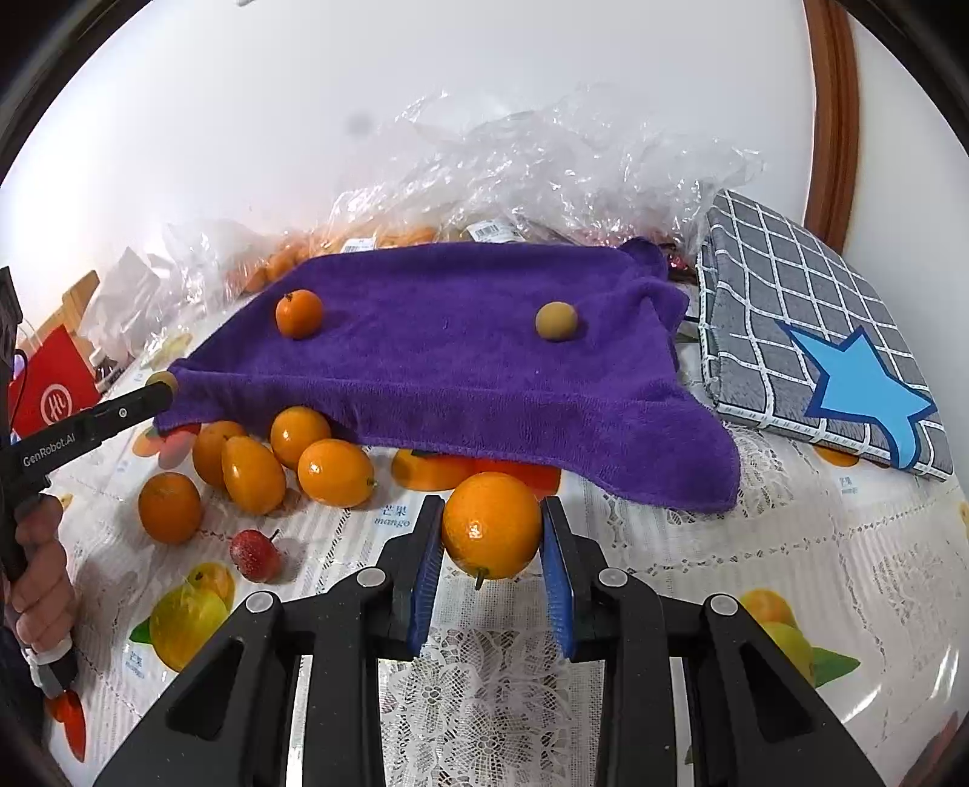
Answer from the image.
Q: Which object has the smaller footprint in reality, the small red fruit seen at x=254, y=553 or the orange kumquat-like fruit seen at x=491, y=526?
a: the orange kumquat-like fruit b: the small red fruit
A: b
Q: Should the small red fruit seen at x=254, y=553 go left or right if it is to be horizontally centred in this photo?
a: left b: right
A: b
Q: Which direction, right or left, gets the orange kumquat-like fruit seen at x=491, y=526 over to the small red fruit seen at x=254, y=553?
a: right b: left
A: b
